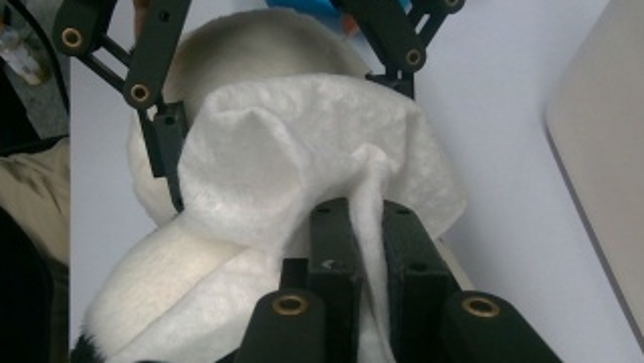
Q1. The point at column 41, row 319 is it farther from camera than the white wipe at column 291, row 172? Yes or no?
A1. yes

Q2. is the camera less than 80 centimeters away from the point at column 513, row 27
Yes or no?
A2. yes

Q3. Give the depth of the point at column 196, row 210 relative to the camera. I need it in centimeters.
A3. 11.2

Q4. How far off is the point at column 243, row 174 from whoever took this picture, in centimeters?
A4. 10.9

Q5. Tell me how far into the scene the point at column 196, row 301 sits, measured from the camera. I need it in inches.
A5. 3.7

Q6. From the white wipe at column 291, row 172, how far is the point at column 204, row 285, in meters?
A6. 0.033

